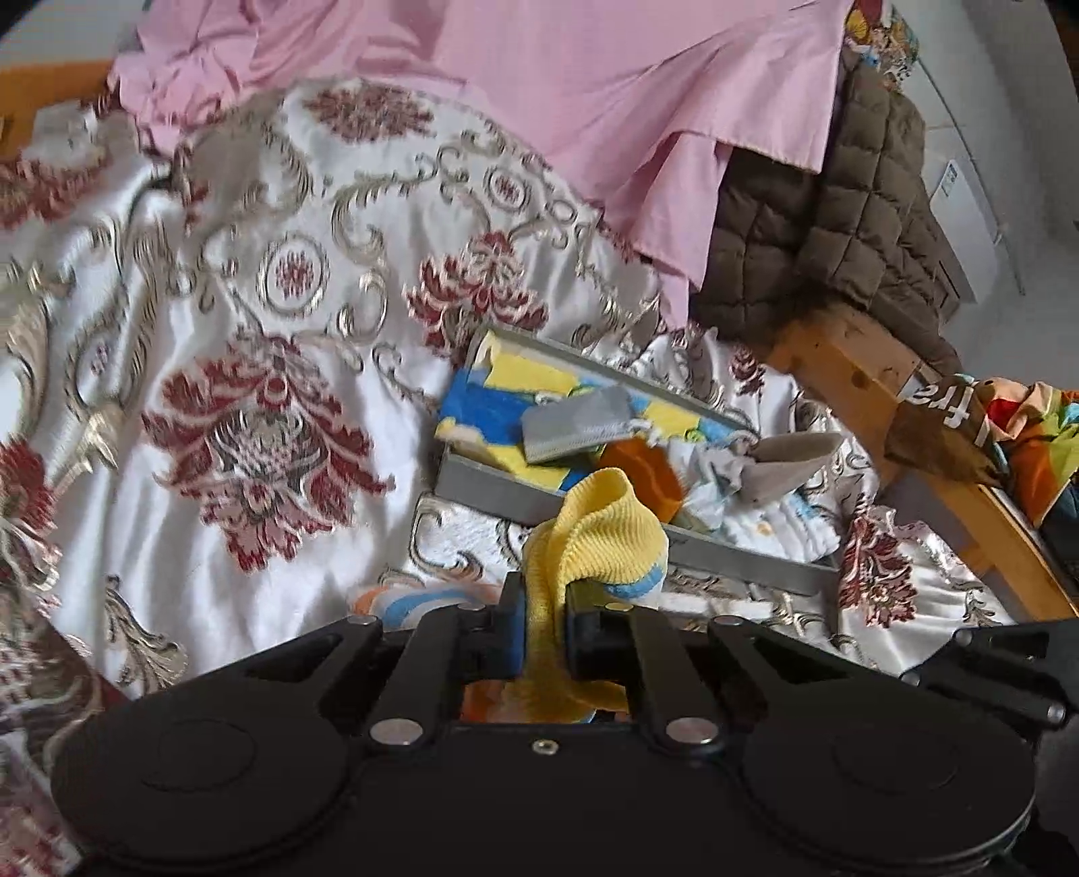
- Locate a grey pouch and estimate the distance from the camera (centimetres).
- column 580, row 422, 39.3 centimetres
- Find the pink sheet. Give the pixel, then the depth in centimetres.
- column 607, row 88, 79.9 centimetres
- Find the white bedspread. Give the pixel, then the depth in centimetres.
- column 203, row 284, 31.4 centimetres
- Is a grey sock visible?
- yes
